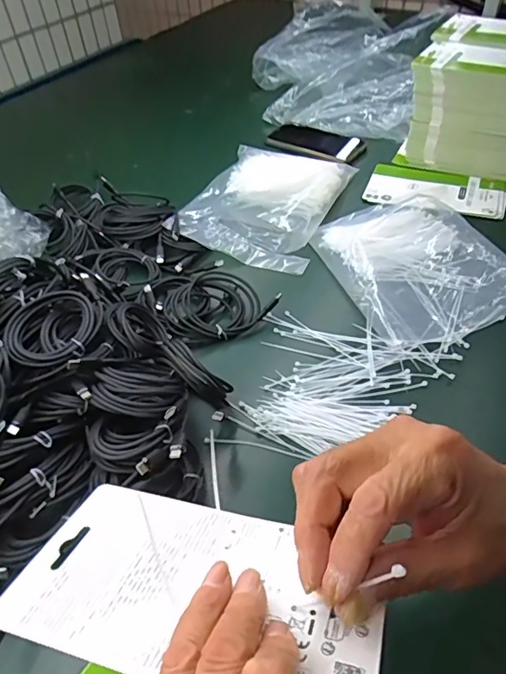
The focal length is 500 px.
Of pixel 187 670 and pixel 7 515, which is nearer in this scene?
pixel 187 670

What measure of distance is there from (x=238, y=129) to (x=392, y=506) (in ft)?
3.16

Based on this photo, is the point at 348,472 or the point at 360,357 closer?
the point at 348,472

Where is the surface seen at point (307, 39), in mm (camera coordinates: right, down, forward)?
(113, -615, 1033)

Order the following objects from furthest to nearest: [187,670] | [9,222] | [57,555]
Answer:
[9,222] → [57,555] → [187,670]

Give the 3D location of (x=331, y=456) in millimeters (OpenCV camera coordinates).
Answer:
(38, 58, 241)

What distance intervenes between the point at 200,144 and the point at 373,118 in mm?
452

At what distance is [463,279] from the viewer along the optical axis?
0.57 metres

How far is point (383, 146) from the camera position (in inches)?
32.49

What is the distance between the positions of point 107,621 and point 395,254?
508 millimetres

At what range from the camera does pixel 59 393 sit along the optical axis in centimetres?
43.5

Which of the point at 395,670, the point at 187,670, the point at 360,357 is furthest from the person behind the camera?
the point at 360,357

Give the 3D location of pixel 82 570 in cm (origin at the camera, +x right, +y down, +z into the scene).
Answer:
(-8.9, 12.2, 26.0)

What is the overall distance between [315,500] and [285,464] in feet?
0.72

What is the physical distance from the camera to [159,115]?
1.26 m

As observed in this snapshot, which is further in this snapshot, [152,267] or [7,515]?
[152,267]

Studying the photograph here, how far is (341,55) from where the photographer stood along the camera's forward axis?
1.02 meters

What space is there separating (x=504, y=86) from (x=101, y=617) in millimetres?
725

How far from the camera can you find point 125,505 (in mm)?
299

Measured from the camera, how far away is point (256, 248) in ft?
2.13

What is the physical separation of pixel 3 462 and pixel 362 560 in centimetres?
30.7

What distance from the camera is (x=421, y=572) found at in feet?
0.74

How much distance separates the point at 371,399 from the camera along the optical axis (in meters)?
0.47
